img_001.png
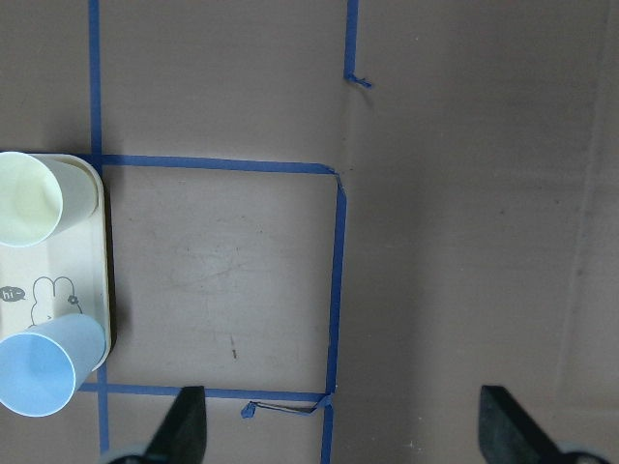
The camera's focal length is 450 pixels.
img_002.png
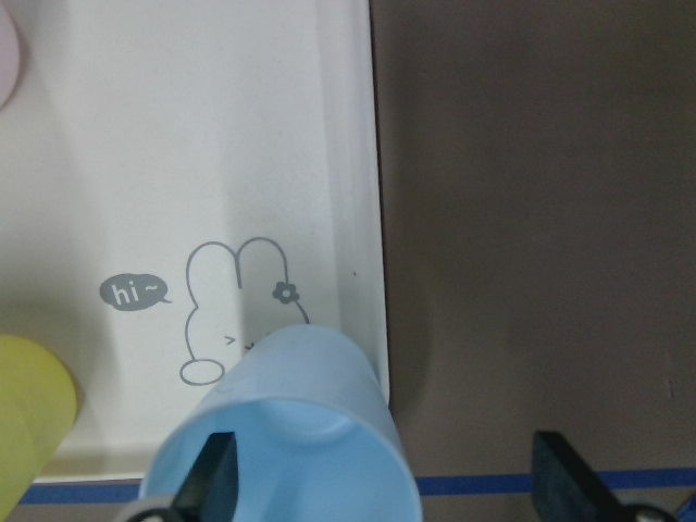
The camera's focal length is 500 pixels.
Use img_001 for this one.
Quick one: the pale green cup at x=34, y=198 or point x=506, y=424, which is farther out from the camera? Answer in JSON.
{"answer": "pale green cup at x=34, y=198"}
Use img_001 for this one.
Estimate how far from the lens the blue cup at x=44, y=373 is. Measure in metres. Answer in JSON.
{"answer_m": 0.432}
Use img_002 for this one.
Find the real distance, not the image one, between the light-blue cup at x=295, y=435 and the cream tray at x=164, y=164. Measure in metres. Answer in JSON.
{"answer_m": 0.124}
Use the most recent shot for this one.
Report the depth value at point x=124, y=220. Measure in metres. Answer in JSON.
{"answer_m": 0.203}
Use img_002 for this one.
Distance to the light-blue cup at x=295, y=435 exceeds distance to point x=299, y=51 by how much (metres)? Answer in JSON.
{"answer_m": 0.029}
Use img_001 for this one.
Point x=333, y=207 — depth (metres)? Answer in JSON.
{"answer_m": 0.442}
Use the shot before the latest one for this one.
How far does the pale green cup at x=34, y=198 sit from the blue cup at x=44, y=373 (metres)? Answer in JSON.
{"answer_m": 0.171}
